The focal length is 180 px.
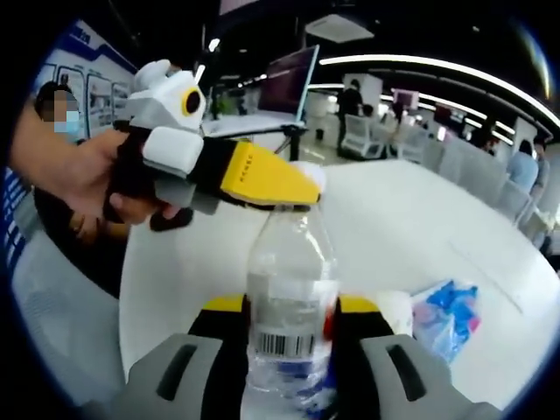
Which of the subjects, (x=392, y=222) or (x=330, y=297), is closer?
(x=330, y=297)

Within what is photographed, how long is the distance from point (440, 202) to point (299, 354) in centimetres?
62.3

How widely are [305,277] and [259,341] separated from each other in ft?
0.133

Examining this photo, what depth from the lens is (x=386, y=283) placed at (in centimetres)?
21.9

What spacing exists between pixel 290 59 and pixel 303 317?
2.152ft

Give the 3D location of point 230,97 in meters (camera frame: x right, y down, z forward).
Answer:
(-1.404, -2.806, 3.719)

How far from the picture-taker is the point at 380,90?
363.9 centimetres

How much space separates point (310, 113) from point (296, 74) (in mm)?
4164

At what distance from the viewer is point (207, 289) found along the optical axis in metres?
0.205

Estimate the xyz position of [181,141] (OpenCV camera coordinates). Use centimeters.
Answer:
(-5.2, -3.5, 7.4)

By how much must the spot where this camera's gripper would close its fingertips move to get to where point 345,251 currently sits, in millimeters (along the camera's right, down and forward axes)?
(77, 4, 147)

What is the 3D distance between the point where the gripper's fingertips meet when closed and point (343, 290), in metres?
0.113

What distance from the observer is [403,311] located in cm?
11.4

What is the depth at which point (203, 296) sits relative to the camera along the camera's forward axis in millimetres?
195

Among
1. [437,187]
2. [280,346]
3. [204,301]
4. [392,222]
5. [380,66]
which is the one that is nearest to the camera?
[280,346]

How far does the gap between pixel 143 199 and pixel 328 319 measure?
0.471 feet

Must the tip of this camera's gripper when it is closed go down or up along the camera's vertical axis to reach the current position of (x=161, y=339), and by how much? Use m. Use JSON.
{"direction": "down", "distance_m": 0.086}

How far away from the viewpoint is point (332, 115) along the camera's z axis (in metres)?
3.752

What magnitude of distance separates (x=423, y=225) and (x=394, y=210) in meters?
0.083

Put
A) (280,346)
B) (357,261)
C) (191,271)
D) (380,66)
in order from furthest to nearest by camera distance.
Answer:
(380,66) > (357,261) > (191,271) > (280,346)

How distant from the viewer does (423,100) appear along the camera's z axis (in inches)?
119.51

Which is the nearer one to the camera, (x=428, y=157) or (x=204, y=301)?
(x=204, y=301)

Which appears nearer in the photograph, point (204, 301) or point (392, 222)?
point (204, 301)

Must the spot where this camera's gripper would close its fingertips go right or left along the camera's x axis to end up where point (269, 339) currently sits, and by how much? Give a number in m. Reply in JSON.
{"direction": "left", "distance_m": 0.020}

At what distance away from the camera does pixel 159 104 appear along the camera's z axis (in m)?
0.092

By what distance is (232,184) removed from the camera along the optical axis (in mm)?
82

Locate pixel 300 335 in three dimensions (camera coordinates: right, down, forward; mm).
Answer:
(6, 57, 72)
